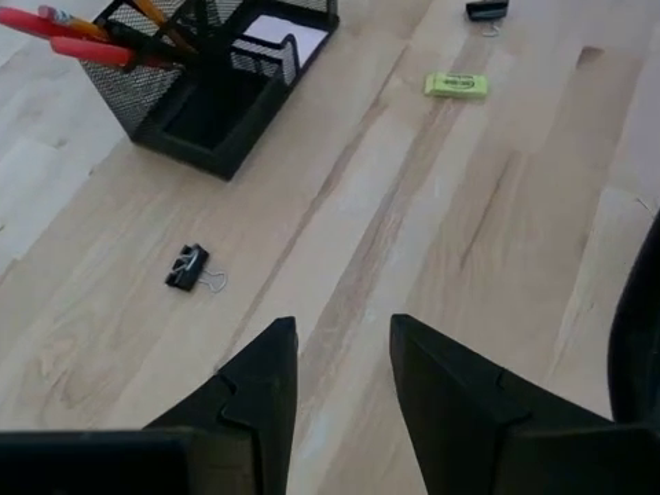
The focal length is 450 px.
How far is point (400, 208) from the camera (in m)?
0.33
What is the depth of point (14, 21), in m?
0.24
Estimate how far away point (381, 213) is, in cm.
33.2
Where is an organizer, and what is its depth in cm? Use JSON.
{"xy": [193, 110], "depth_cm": 38.6}
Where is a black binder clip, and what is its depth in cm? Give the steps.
Location: (187, 274)
Edges: (175, 260), (224, 285)
Apparent span = sqrt((224 - 175)^2 + (285 - 260)^2) = 55 px
Physical span: about 4.1 cm
Depth = focal length * physical span / apparent span = 450 * 4.1 / 55 = 33.5 cm
